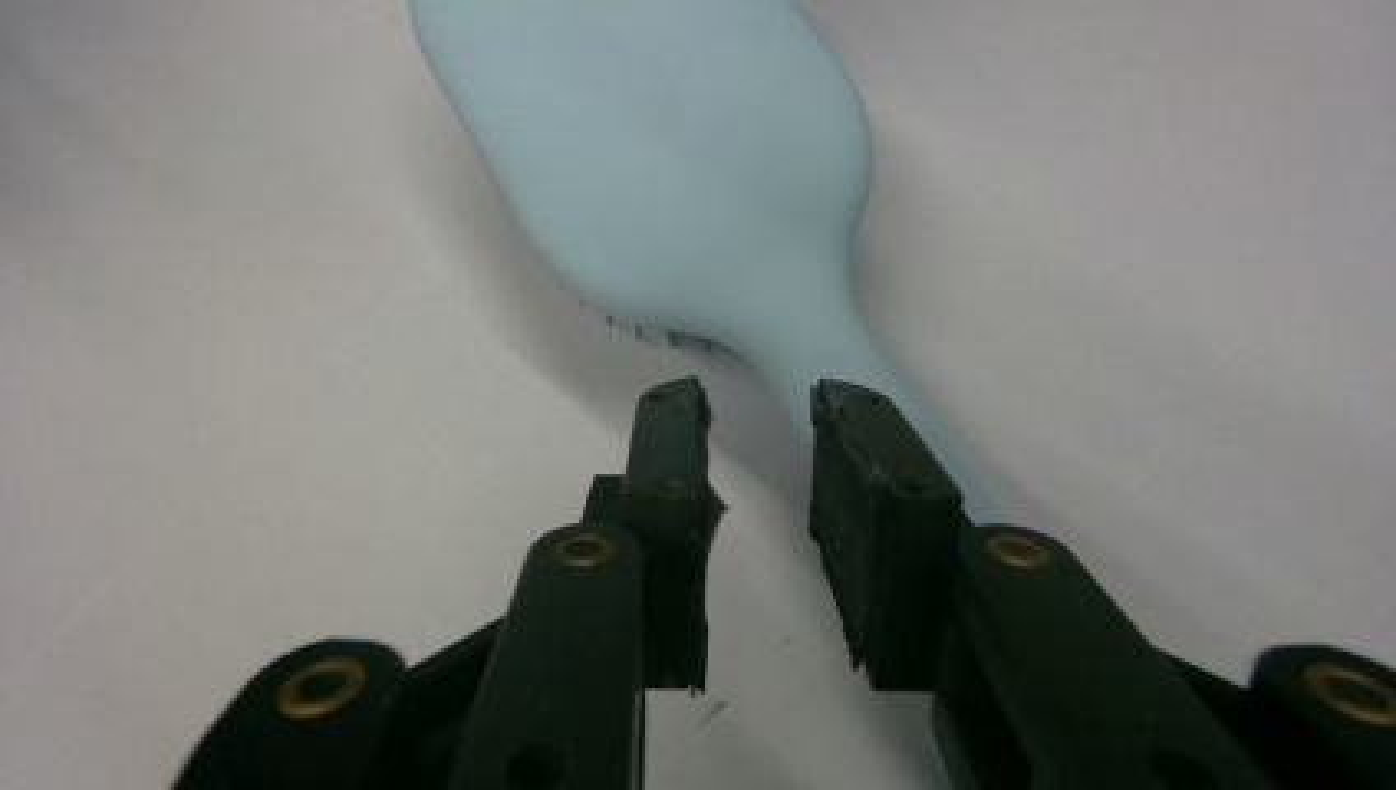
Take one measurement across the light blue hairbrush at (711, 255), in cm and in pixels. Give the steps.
Real size: about 5.4 cm
Edges: (613, 312), (870, 165)
Apparent size = sqrt((870 - 613)^2 + (312 - 165)^2) = 296 px
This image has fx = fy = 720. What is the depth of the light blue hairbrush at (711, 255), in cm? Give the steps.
Depth = focal length * real size / apparent size = 720 * 5.4 / 296 = 13.1 cm
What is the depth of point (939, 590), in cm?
7.3
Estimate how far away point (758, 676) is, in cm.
13.8
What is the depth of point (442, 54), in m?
0.145
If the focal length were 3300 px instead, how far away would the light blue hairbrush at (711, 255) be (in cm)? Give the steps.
Depth = focal length * real size / apparent size = 3300 * 5.4 / 296 = 60.2 cm
